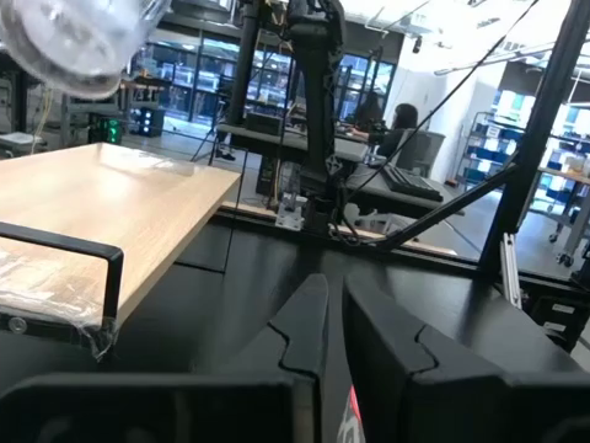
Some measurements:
Operator: Which one is more distant from the lens: the point at 215,44 or the point at 318,99? Reply in plain English.
Robot: In this photo, of the point at 215,44 and the point at 318,99, the more distant one is the point at 215,44.
Operator: Determine whether the point at 10,108 is positioned at a distance of less than 5.9 meters from the camera. Answer yes or no.
Robot: yes
Operator: Estimate the extra distance from the camera to the point at 75,115 compared with the point at 63,186. Report lengths in metres. Reply in plain English.
Robot: The range offset of the point at 75,115 beyond the point at 63,186 is 4.11 meters.
